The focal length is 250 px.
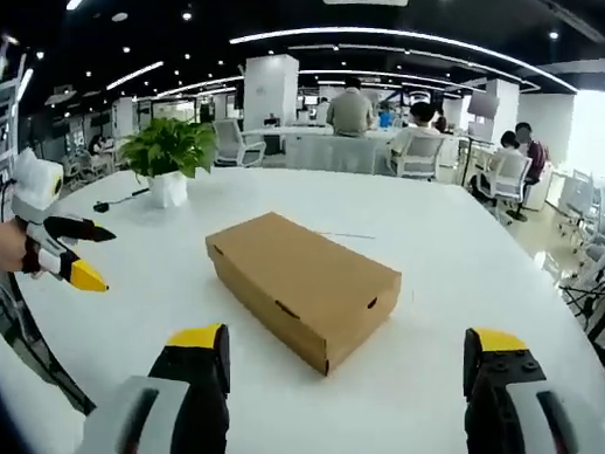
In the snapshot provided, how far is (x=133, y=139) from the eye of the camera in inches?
25.61

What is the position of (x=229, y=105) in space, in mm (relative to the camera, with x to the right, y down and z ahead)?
(-1977, -3067, 5626)

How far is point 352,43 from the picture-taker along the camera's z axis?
3.951 meters

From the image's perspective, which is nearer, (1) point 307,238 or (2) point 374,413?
(2) point 374,413

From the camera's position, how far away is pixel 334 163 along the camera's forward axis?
1.370 meters

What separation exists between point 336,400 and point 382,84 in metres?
6.343

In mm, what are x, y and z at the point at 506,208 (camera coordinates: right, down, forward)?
(2910, -246, 2649)

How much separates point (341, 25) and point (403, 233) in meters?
4.106

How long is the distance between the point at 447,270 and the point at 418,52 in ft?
17.456

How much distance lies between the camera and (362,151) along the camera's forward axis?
1.294 meters

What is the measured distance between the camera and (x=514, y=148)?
1995 millimetres

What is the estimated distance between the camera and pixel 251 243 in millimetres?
404

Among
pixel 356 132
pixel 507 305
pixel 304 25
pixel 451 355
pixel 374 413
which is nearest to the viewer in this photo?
pixel 374 413

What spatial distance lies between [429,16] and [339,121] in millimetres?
2280

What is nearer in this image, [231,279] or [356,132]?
[231,279]

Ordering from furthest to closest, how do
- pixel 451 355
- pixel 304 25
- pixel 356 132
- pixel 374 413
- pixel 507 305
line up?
pixel 304 25
pixel 356 132
pixel 507 305
pixel 451 355
pixel 374 413

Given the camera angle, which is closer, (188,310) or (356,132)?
(188,310)

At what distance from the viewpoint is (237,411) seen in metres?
0.228

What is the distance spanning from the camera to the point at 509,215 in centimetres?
252.3

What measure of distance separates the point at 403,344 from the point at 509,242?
52.4 centimetres

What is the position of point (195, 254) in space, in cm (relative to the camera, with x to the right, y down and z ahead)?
(-25.3, 6.5, 54.0)

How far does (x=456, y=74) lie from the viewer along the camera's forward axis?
14.679 ft

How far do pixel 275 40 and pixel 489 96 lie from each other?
403.2cm
